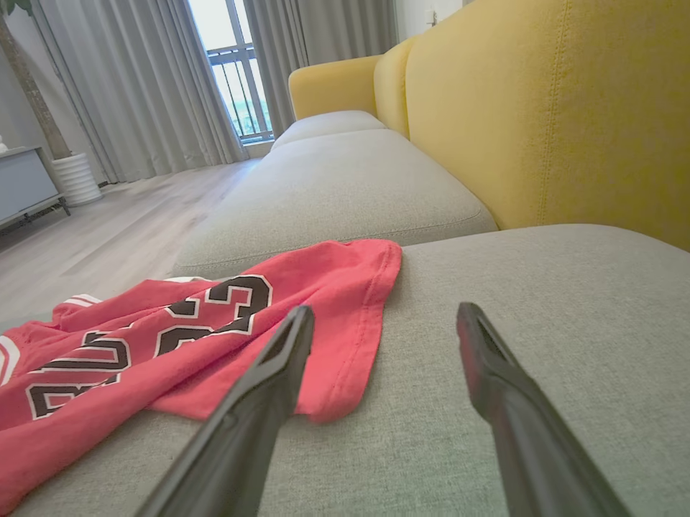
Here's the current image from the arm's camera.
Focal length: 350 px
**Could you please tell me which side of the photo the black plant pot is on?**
The plant pot is on the left side of the photo, but it is white rather than black.

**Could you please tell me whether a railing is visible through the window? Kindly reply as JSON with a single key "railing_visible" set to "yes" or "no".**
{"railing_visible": "yes"}

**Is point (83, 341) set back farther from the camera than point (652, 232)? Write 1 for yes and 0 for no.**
0

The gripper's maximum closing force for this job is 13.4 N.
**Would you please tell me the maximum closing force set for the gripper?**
The gripper's maximum closing force is set to 13.4 N.

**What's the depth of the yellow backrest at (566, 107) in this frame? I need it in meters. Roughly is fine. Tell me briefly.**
Around 0.4 m.

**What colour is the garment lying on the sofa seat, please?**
Pinkish red

